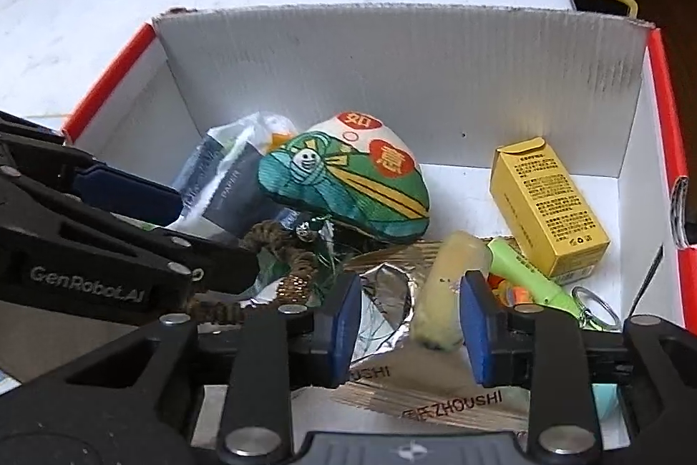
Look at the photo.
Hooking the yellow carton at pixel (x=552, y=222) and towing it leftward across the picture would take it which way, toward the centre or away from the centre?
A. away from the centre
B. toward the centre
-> B
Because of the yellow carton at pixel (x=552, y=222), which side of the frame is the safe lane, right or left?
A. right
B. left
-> B
